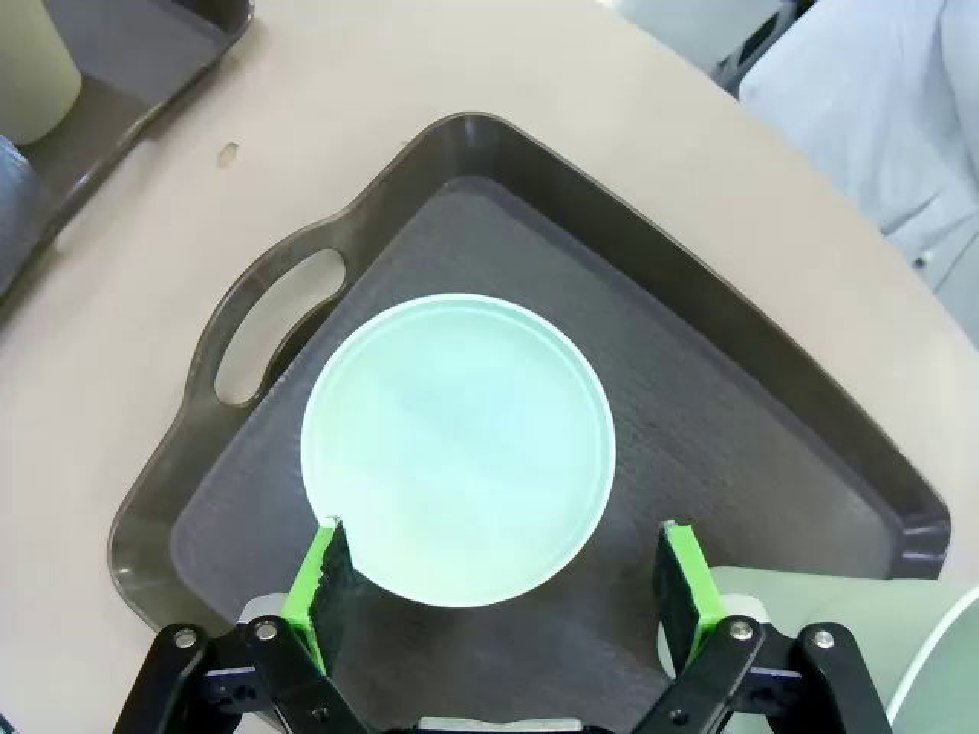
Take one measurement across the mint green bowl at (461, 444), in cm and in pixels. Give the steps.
Real size ≈ 11.2 cm
Opposite edges: (362, 326), (557, 572)
Apparent size = √((557 - 362)² + (572 - 326)²) = 314 px
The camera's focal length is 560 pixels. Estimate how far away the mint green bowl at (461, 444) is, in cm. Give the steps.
Distance from the camera = focal length × real size / apparent size = 560 × 11.2 / 314 = 20.0 cm
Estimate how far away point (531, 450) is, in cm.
20.6
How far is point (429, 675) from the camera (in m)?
0.223
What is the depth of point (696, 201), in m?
0.288
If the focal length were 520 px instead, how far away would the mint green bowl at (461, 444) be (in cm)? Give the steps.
Distance from the camera = focal length × real size / apparent size = 520 × 11.2 / 314 = 18.5 cm
